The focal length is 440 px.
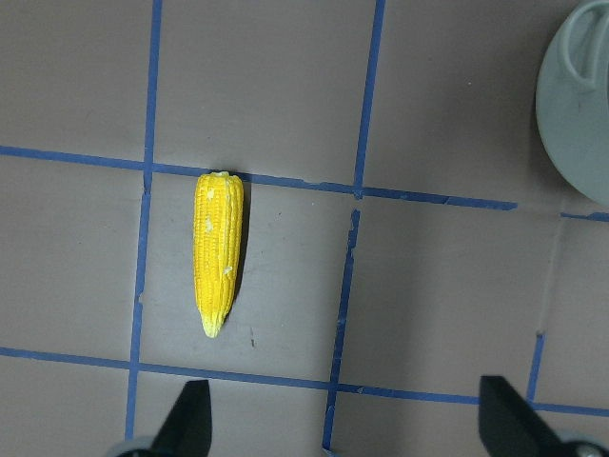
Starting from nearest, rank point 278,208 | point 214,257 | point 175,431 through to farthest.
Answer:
point 175,431
point 214,257
point 278,208

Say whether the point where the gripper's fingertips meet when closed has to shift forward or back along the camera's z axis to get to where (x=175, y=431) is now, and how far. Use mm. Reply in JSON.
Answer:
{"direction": "back", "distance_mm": 47}

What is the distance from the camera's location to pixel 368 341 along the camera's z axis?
1.725ft

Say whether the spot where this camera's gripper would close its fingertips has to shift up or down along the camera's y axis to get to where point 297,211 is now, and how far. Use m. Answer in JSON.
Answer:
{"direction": "up", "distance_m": 0.077}

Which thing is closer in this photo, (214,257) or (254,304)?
(214,257)

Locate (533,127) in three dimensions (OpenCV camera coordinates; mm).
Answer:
(253, -113, 494)

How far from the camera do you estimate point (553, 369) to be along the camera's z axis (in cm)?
53.1

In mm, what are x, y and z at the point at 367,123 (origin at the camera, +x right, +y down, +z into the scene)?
(66, -117, 493)

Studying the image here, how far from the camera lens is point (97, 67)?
0.48 metres

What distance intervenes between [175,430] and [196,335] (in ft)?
1.41

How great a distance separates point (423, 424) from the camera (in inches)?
21.25

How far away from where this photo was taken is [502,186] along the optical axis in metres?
0.50

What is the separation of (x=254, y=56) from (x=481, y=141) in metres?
0.27

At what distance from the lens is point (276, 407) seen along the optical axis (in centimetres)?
53.7

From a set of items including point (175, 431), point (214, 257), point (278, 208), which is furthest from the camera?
point (278, 208)

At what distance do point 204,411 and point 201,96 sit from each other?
415 millimetres

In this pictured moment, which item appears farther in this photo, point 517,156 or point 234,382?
point 234,382

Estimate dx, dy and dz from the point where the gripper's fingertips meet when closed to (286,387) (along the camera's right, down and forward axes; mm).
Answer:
(-38, 134, 373)

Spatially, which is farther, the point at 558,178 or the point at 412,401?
the point at 412,401

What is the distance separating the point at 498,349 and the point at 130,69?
53.2 cm

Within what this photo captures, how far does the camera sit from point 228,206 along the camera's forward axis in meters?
0.47

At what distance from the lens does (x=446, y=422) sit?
0.54 meters

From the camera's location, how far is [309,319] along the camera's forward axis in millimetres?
523

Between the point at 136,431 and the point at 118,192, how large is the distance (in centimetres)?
29.3

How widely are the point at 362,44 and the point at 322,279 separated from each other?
0.27 meters

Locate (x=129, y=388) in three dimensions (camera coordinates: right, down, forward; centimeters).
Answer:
(-21.7, 19.5, 53.3)

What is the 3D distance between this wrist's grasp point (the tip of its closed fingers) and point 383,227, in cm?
36.1
